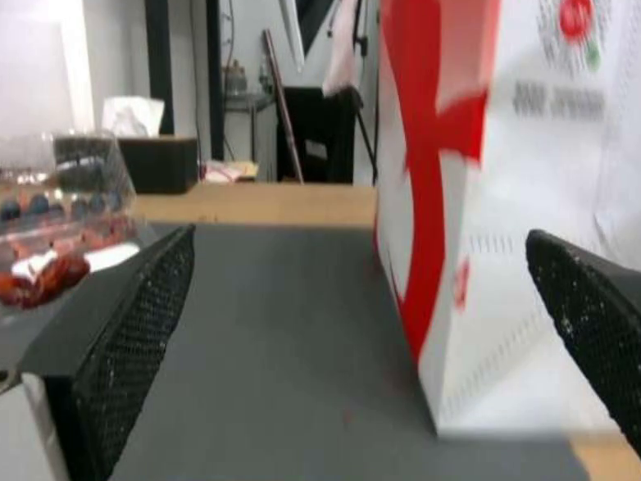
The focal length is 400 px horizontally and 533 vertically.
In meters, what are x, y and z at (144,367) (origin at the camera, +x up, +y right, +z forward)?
(-0.022, -0.041, 0.094)

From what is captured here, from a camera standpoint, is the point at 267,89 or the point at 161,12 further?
the point at 267,89

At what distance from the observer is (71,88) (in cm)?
76.5

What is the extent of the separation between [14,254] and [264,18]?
8.242ft

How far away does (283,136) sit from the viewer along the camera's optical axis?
2.81 metres

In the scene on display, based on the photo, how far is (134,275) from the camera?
9.5 centimetres

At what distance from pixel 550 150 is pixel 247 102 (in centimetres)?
175.9

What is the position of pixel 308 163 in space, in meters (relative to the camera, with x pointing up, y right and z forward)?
(0.421, -0.086, 2.876)

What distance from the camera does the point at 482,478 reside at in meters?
0.22

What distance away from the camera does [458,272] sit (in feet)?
0.73

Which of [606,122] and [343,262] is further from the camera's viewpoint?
[343,262]

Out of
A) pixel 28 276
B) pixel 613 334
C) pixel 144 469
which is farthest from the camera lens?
pixel 28 276

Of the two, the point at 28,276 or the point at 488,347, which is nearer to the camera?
the point at 488,347

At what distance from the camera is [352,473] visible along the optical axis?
0.23 metres

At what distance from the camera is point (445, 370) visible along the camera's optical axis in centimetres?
23.5

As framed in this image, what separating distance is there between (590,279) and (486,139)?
0.401 feet

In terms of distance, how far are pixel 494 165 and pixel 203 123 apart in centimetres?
124.3

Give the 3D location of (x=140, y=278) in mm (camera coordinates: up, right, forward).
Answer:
(-7, -42, 93)

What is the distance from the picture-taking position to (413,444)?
0.24 m

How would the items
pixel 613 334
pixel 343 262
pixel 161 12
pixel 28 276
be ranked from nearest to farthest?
pixel 613 334 < pixel 28 276 < pixel 343 262 < pixel 161 12

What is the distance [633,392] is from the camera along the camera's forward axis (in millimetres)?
82

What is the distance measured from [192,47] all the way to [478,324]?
1.14m

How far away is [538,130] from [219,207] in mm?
569
